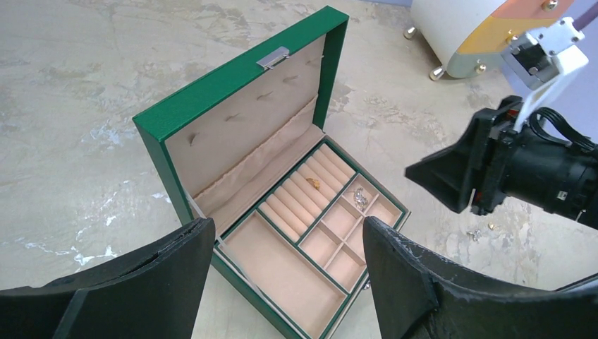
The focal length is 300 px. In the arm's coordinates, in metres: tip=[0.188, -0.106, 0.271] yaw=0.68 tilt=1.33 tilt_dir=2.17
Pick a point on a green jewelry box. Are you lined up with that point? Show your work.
Green jewelry box: pixel (256, 172)
Where the gripper would land if lowered vertically: (238, 282)
Error right in the image ~ 0.006 m
Error up in the image ~ 0.122 m
Image right, in the arm's axes = (cos(yaw), sin(yaw)) = (cos(0.68), sin(0.68)) = (0.778, 0.629)
Image up, in the arm's axes = (-sin(yaw), cos(yaw)) = (-0.629, 0.778)
Move = error right * image right + error up * image up = 0.006 * (0.778, 0.629) + 0.122 * (-0.629, 0.778) = (-0.072, 0.099) m
Goal = tip + move = (0.188, -0.106) + (-0.072, 0.099) = (0.116, -0.007) m
Length of the move = sqrt((-0.072)**2 + 0.099**2) = 0.122 m
Lined up (within 0.02 m)? 0.122 >= 0.02, so no
